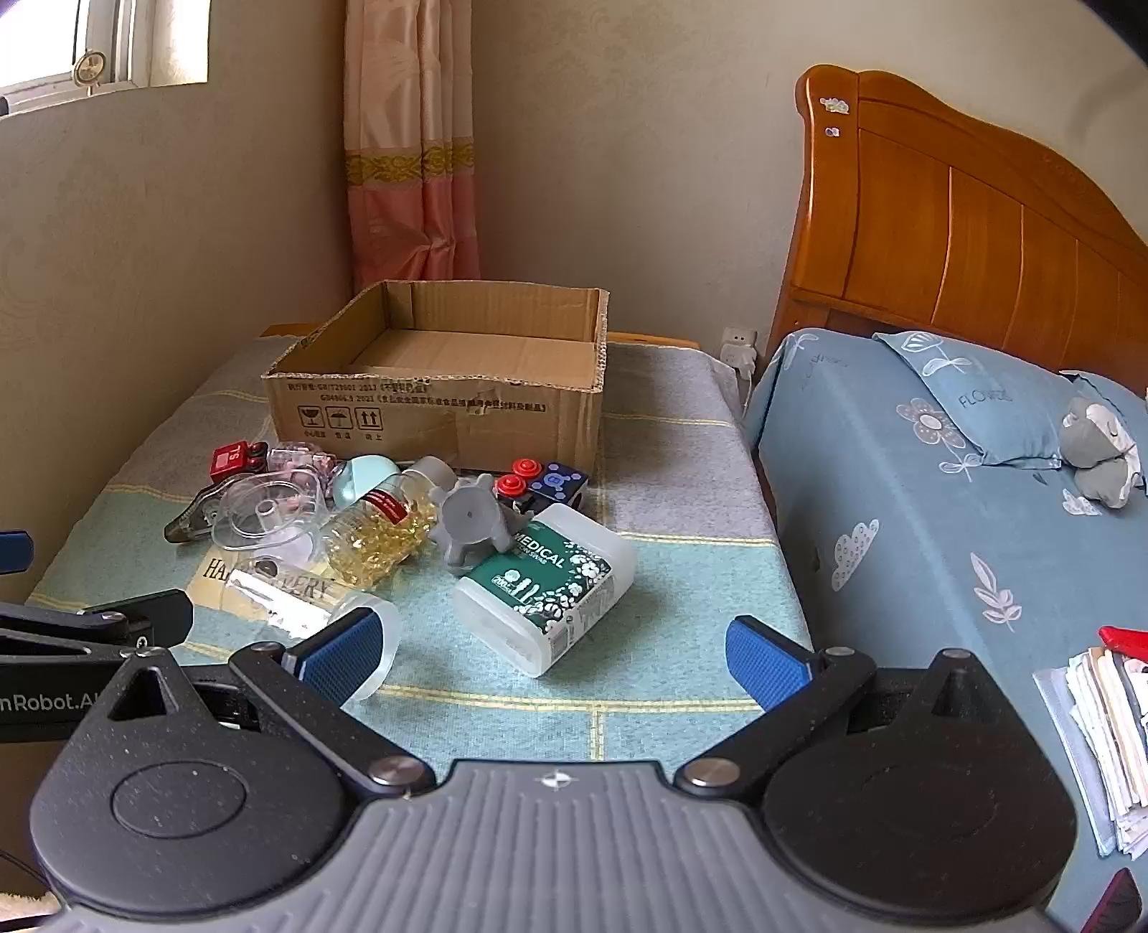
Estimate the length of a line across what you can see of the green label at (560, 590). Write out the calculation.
Actual span ~ 5.8 cm
Endpoints: (513, 546), (593, 622)
Span in the image = sqrt((593 - 513)**2 + (622 - 546)**2) = 110 px
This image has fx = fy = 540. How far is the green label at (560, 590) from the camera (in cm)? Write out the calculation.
Depth = focal length * actual span / span in the image = 540 * 5.8 / 110 = 28.5 cm
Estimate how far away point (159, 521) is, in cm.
33.6
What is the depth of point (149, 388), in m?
0.468
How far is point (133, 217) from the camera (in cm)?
37.5
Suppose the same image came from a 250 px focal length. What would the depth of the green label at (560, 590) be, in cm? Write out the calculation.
Depth = focal length * actual span / span in the image = 250 * 5.8 / 110 = 13.2 cm
